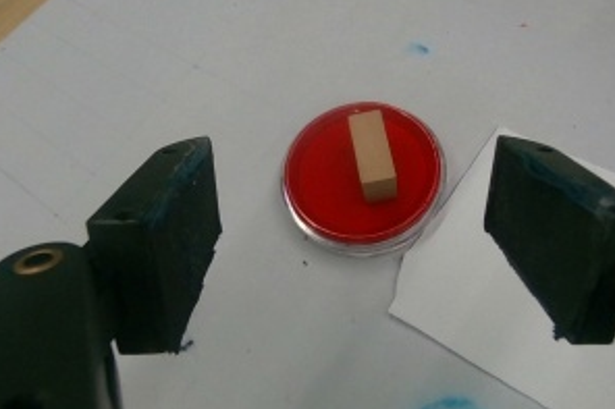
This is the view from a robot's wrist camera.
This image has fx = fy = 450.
**At the same range, which of the small light-brown wooden block at [377, 175] or the red ink dish at [364, 229] would return fewer points to a depth camera?**
the small light-brown wooden block

**If you wanted to hide one of these under the other, which would go on top, the small light-brown wooden block at [377, 175] or the red ink dish at [364, 229]?**
the red ink dish

